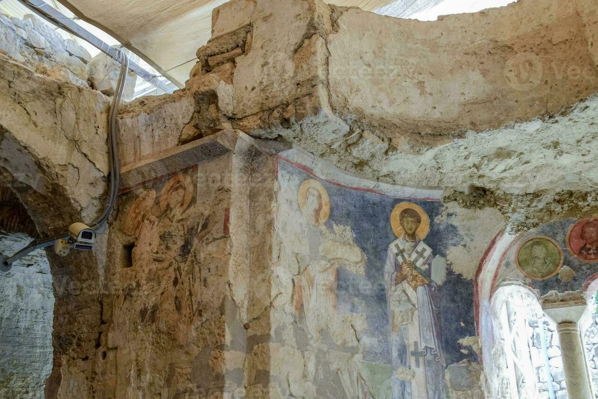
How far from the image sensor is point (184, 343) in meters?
3.88

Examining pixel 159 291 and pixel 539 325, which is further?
pixel 539 325

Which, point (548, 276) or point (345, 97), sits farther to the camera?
point (548, 276)

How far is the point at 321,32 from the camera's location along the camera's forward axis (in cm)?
406

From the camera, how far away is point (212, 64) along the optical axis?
4498 millimetres

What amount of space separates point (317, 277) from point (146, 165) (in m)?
1.54

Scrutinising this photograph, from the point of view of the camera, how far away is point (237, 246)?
156 inches

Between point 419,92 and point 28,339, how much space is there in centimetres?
549

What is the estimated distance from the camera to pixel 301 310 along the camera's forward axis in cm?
404

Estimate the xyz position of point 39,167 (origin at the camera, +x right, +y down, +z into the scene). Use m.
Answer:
(-1.88, -0.23, 4.35)

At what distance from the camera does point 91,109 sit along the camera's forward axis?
15.4 feet

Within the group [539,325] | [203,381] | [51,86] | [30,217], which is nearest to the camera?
[203,381]

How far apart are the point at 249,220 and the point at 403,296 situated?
4.79ft

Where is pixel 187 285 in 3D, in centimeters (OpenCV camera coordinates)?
(-75, 58, 403)

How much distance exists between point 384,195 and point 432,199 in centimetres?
43

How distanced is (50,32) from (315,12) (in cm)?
286

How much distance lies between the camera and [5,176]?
14.5 ft

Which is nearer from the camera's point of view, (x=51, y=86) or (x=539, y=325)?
(x=51, y=86)

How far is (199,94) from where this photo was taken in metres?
4.25

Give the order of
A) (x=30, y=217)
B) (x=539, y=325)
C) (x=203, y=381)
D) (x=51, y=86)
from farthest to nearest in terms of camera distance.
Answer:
(x=539, y=325), (x=30, y=217), (x=51, y=86), (x=203, y=381)

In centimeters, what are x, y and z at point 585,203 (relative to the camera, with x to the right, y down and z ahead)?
(230, 3, 477)

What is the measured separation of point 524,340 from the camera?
5.58 meters

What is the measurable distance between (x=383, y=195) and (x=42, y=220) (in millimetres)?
2677
